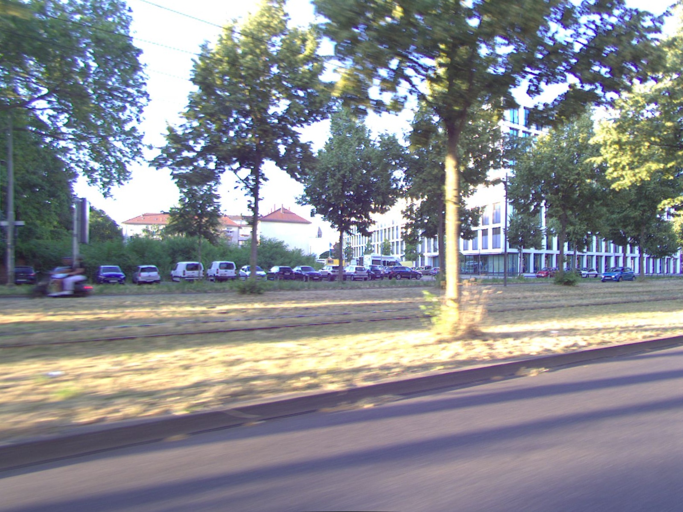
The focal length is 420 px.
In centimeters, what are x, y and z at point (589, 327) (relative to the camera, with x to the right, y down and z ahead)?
(484, 134, 807)

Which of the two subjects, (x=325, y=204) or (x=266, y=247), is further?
(x=266, y=247)

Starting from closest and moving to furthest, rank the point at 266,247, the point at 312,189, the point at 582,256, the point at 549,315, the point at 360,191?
the point at 549,315 < the point at 312,189 < the point at 360,191 < the point at 266,247 < the point at 582,256

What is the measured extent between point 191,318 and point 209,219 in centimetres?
1823

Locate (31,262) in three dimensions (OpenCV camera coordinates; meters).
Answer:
(-24.82, 0.50, 34.31)

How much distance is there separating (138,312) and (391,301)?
7.36 meters

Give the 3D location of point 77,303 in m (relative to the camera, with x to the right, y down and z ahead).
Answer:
(-7.84, 1.34, 12.68)

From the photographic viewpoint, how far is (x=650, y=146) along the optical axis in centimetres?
1215

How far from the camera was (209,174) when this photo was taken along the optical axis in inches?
617

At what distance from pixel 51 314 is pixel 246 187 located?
8.22 m

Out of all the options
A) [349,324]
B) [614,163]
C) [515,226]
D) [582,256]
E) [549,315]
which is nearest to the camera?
[349,324]

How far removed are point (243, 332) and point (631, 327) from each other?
24.8 feet

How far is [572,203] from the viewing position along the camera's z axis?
2803 centimetres

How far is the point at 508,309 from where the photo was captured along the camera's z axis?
11.7 metres

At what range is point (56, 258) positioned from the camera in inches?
1397

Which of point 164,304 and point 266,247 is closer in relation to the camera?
point 164,304

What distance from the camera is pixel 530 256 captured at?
6120 cm

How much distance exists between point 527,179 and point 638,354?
22.1 metres

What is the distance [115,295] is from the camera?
14.4 meters

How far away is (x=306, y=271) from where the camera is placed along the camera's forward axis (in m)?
39.4

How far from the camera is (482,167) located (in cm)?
2181

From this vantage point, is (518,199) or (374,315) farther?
(518,199)

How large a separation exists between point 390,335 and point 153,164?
11189 mm
